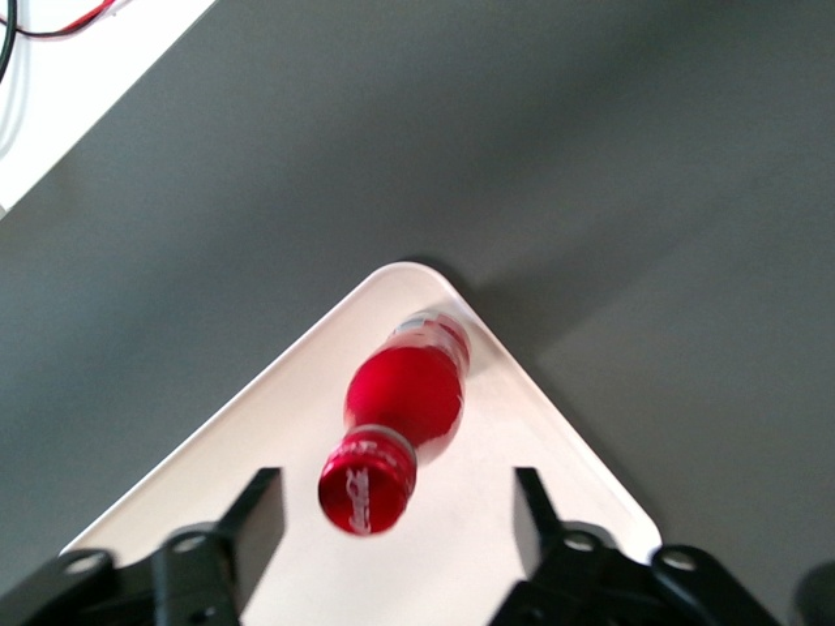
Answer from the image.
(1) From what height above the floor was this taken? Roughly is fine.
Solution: Around 0.31 m.
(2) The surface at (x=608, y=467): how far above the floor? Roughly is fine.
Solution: Around 0.00 m.
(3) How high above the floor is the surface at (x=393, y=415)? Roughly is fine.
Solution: Around 0.14 m.
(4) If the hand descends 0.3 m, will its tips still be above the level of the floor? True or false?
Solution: False.
